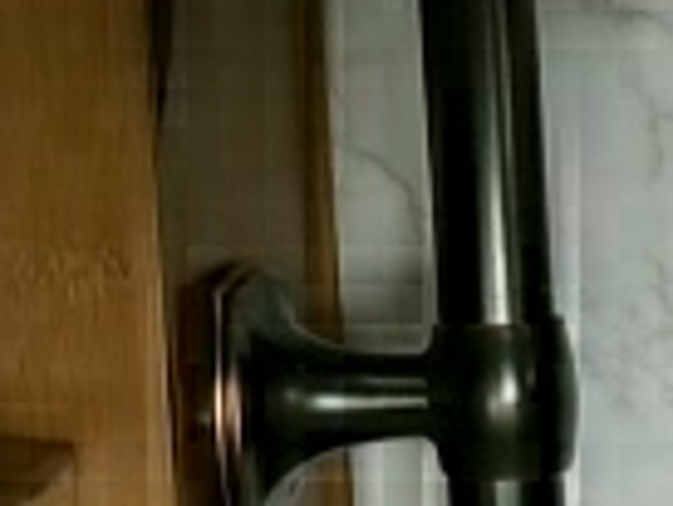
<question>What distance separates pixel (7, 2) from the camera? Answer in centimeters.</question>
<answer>24.3 cm.</answer>
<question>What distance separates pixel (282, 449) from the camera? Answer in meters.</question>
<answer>0.277 m.</answer>
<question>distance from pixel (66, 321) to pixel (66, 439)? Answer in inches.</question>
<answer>0.8 in.</answer>
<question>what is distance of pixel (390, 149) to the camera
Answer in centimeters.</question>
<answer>36.1 cm.</answer>
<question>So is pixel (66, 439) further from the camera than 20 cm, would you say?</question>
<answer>Yes.</answer>
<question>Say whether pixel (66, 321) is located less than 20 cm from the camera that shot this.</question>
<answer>No.</answer>
